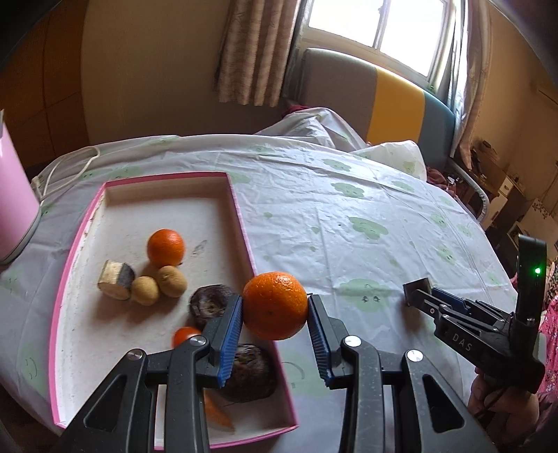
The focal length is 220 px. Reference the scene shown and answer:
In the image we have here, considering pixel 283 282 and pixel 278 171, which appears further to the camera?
pixel 278 171

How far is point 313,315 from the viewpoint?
3.93 inches

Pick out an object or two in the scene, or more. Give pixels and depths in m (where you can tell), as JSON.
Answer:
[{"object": "small tomato", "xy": [184, 335]}, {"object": "carrot", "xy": [218, 413], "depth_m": 0.111}, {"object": "pink tray", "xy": [241, 215]}, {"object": "pink kettle", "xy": [14, 198]}, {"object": "sofa", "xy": [384, 100], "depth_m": 0.852}, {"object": "white cord", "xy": [88, 167]}]

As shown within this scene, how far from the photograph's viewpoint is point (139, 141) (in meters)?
0.362

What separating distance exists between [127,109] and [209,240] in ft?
4.694

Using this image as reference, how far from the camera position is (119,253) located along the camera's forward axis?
192 millimetres

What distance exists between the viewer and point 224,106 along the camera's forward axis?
102.3 cm

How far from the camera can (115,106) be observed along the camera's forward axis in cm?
90.4

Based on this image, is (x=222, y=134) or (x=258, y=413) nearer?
(x=258, y=413)

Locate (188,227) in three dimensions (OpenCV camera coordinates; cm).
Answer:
(-10.0, -1.8, 23.8)

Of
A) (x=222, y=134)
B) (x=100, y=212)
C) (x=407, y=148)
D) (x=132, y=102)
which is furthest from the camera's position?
(x=132, y=102)

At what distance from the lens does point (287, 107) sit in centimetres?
91.1

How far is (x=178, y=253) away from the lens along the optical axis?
0.183 m

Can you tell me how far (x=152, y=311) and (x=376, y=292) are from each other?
235mm

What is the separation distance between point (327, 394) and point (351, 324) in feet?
0.245

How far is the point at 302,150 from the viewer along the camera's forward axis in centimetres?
44.7

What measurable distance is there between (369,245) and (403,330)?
12.8cm

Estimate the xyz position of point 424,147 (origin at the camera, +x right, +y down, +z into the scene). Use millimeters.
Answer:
(960, -614, 1020)
